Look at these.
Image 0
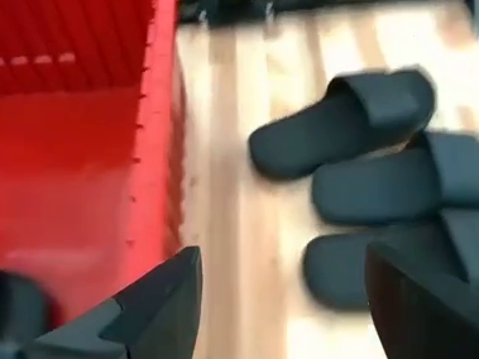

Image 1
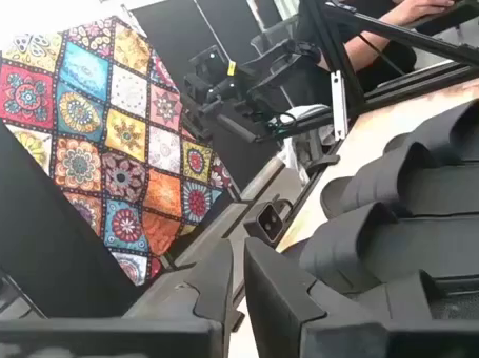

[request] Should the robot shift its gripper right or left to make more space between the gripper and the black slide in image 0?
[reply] left
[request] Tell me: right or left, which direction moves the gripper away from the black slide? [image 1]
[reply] left
